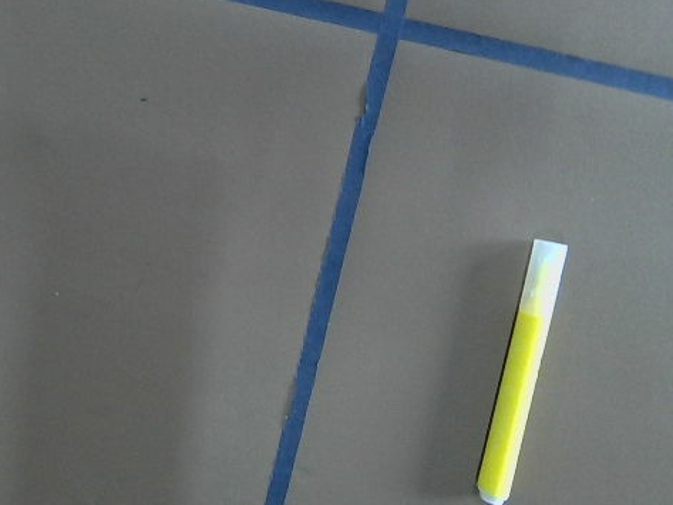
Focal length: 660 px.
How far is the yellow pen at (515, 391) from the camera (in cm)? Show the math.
Real span ≈ 13.4 cm
Edges: (489, 502), (551, 242)
Span in pixels = √((551 − 489)² + (502 − 242)²) = 267 px
Distance from the camera = focal length × real span / span in pixels = 660 × 13.4 / 267 = 33.1 cm
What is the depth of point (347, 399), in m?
0.335
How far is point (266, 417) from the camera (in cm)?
33.8
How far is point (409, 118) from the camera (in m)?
0.321
